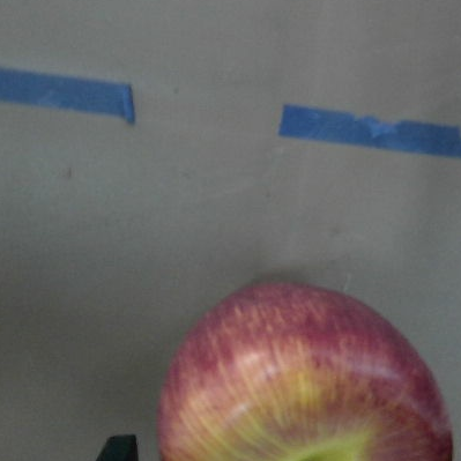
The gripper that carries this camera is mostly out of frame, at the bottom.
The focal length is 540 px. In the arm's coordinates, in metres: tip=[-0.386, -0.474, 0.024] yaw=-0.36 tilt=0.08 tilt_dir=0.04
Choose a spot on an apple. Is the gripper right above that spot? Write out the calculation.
Apple: pixel (303, 417)
Spot straight below the gripper: (297, 444)
Error right in the image ≈ -0.003 m
Error up in the image ≈ 0.023 m
Image right, in the arm's axes = (cos(yaw), sin(yaw)) = (cos(-0.36), sin(-0.36)) = (0.936, -0.352)
Image up, in the arm's axes = (-sin(yaw), cos(yaw)) = (0.352, 0.936)
Move = error right · image right + error up · image up = -0.003 · (0.936, -0.352) + 0.023 · (0.352, 0.936) = (0.005, 0.023) m
New position = tip + move = (-0.386, -0.474) + (0.005, 0.023) = (-0.381, -0.451) m
Distance to move = √(0.005² + 0.023²) = 0.024 m
Lined up (within 0.02 m)? 0.024 ≥ 0.02, so no
